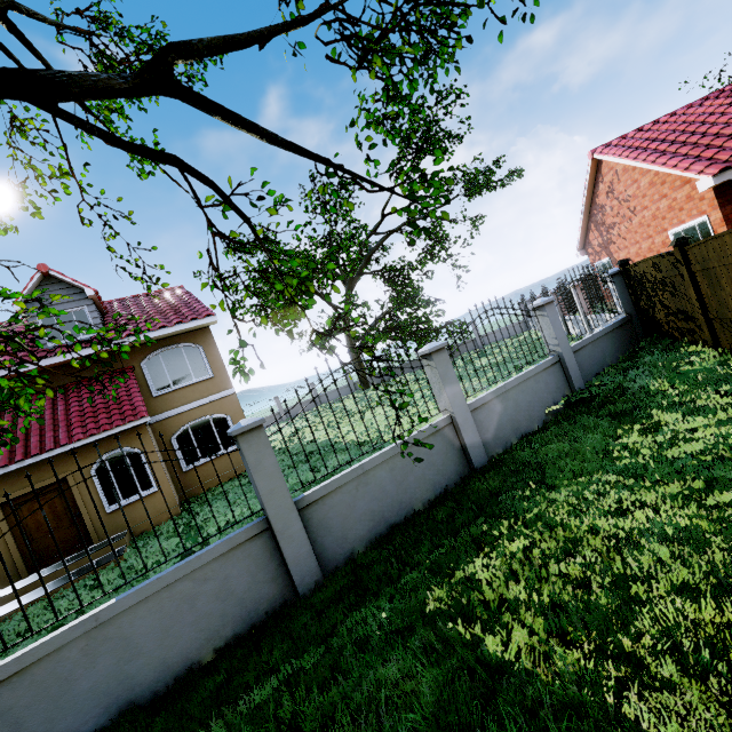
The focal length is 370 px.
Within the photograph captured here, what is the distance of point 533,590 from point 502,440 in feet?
13.9

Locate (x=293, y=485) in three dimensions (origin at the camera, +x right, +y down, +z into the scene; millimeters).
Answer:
(-1907, 3138, 9609)

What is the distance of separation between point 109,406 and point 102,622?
30.3ft

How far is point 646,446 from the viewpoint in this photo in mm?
5492

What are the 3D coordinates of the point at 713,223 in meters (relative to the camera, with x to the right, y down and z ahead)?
(9.66, -3.96, 10.19)

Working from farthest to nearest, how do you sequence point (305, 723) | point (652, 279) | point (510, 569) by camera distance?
point (652, 279)
point (510, 569)
point (305, 723)

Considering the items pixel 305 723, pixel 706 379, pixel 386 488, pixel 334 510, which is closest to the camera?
pixel 305 723

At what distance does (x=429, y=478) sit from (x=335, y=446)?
6.45 metres

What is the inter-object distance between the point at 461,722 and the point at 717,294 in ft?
27.8

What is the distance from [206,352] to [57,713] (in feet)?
39.4

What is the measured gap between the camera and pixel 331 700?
126 inches

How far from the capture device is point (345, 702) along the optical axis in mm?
3193

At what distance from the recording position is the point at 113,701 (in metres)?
4.11

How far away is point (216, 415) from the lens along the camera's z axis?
14.5 metres

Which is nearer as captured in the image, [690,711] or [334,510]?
[690,711]

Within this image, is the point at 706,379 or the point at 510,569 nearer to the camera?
the point at 510,569

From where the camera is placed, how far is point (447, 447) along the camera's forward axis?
6.81m

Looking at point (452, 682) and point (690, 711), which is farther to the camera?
point (452, 682)

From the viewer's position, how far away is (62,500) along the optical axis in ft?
34.1

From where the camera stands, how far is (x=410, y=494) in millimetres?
6281

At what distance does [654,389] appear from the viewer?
7129 millimetres

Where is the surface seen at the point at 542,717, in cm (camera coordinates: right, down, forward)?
(121, 240, 250)

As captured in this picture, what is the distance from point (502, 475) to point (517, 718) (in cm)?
405
